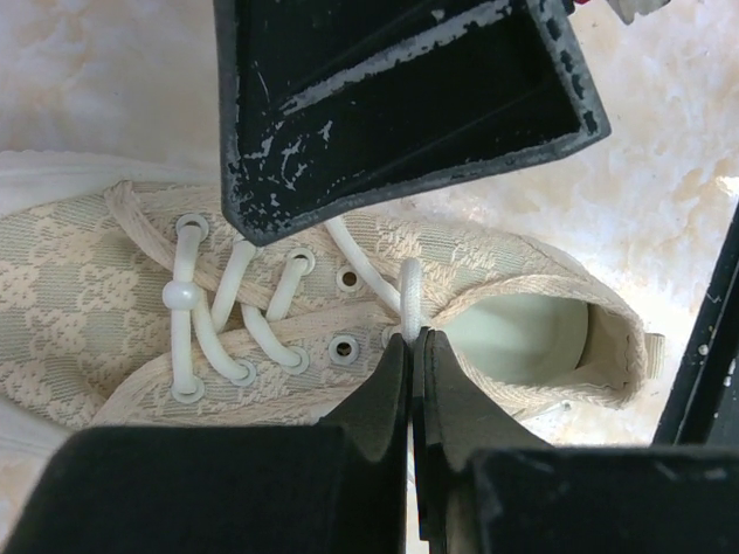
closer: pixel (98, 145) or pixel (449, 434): pixel (449, 434)
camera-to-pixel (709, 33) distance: 0.274 m
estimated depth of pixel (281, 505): 0.031 m
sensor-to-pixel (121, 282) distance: 0.152 m
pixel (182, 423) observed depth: 0.155 m
